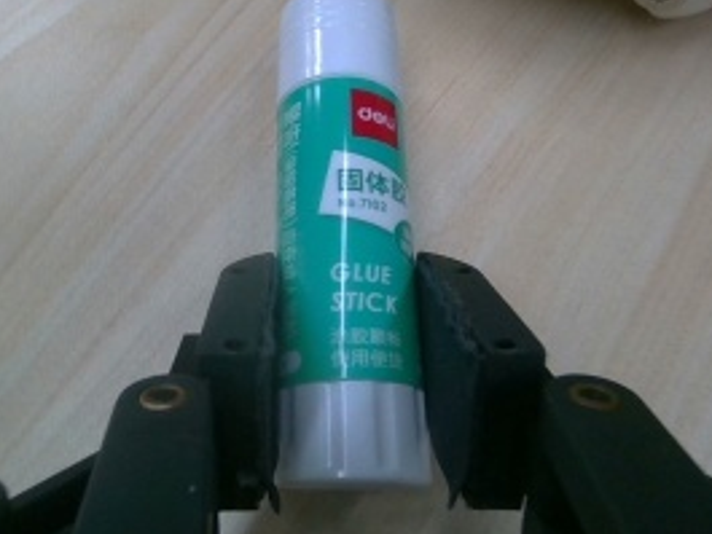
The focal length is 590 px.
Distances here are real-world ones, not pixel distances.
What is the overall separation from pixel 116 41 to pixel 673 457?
0.483ft

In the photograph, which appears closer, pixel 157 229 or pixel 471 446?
pixel 471 446

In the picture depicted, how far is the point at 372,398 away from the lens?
0.272ft

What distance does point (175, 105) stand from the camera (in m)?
0.138

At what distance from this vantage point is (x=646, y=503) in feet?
0.185

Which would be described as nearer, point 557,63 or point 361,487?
point 361,487

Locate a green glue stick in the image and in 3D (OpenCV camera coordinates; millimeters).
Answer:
(345, 226), at (-2, -6, 92)

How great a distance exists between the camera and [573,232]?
13.2 centimetres

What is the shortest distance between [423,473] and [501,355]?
23 mm

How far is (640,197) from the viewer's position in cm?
13.7

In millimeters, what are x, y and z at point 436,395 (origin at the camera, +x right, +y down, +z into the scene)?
(11, 18, 85)

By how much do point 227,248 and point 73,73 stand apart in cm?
6.4

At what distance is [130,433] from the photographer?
0.201 ft

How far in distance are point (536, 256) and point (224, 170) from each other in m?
0.071

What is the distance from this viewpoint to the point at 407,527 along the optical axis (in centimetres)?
10.6

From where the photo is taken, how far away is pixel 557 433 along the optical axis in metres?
0.067

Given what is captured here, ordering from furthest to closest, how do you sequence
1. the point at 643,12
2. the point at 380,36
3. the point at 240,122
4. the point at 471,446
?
the point at 643,12 → the point at 240,122 → the point at 380,36 → the point at 471,446

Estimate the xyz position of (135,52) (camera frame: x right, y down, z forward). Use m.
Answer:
(-0.057, -0.055, 0.144)
